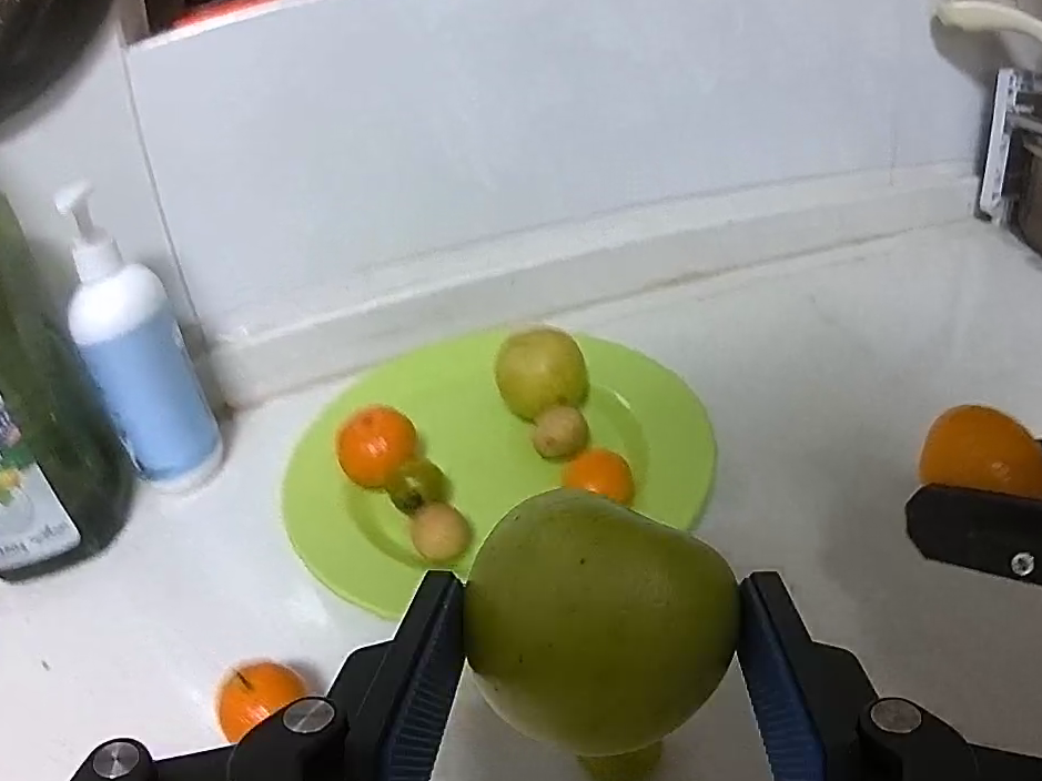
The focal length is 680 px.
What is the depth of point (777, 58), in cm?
46.1
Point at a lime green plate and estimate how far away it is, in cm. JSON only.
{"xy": [345, 533], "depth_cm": 30.3}
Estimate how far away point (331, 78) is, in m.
0.35
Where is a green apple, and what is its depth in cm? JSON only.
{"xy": [598, 612], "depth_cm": 9.7}
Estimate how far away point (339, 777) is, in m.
0.07
